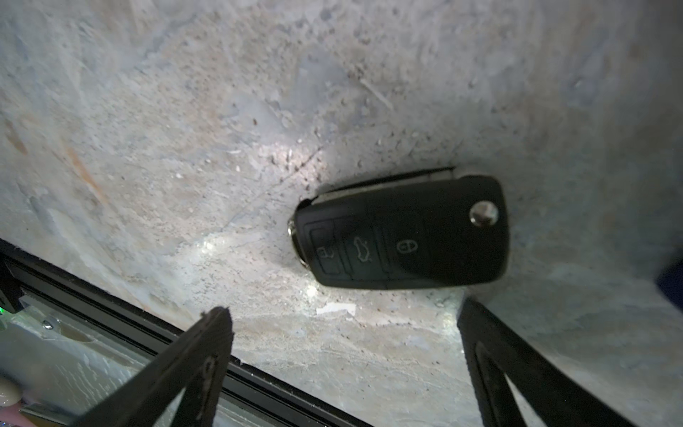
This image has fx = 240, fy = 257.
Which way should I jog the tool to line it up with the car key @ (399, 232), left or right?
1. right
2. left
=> 1. right
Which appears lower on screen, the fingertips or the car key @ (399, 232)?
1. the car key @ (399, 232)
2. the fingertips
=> 2. the fingertips
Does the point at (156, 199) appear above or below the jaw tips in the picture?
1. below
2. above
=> 2. above
